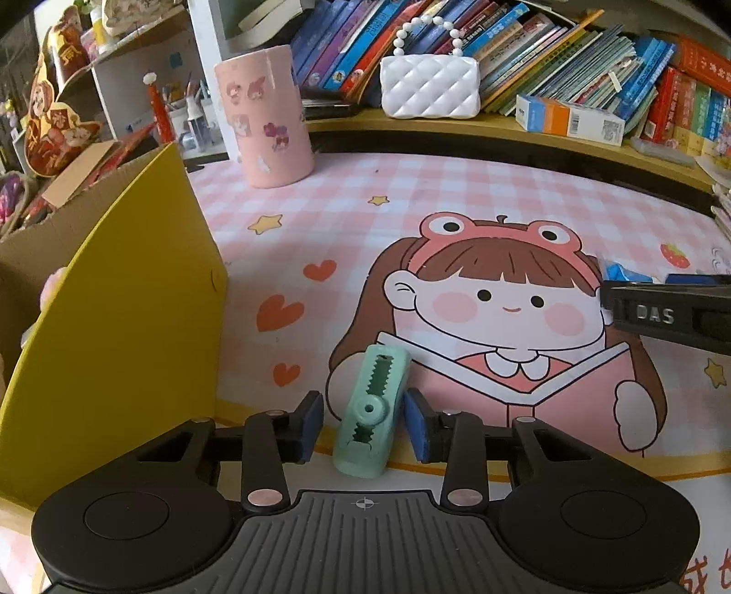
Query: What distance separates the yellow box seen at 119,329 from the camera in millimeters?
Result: About 103 millimeters.
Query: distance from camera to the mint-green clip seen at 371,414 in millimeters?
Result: That's 149 millimeters.
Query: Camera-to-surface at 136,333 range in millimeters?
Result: Maybe 115 millimeters.
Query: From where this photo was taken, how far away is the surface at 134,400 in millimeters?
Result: That's 104 millimeters.
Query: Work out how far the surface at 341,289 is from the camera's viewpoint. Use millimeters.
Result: 234 millimeters, roughly.
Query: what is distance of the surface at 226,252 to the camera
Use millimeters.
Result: It's 283 millimeters away.
